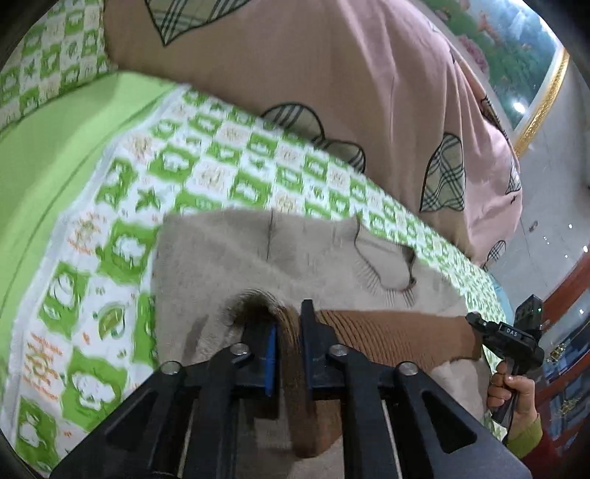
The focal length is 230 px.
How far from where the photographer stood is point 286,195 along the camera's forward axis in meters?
0.251

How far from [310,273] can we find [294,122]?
265 millimetres

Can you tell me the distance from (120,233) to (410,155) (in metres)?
0.479

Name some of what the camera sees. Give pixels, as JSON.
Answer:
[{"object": "brown ribbed band", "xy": [398, 339]}, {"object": "small beige knitted garment", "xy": [258, 258]}]

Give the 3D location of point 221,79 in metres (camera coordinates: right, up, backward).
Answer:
(-0.101, 0.248, -0.258)

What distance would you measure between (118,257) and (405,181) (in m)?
0.500

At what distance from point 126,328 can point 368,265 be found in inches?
9.52

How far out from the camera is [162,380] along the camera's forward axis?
2.22 inches

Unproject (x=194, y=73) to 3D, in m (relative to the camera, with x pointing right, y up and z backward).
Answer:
(-0.145, 0.267, -0.249)

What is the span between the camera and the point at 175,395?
0.173 feet

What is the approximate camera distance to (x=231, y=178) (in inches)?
8.74

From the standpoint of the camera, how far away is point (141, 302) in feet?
0.392

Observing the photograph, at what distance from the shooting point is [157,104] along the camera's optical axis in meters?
0.230

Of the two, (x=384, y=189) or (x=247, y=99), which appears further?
(x=384, y=189)

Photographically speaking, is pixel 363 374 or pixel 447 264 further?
pixel 447 264

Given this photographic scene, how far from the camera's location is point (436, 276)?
0.352 m

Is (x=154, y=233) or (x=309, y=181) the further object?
(x=309, y=181)

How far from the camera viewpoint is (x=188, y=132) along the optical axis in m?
0.228
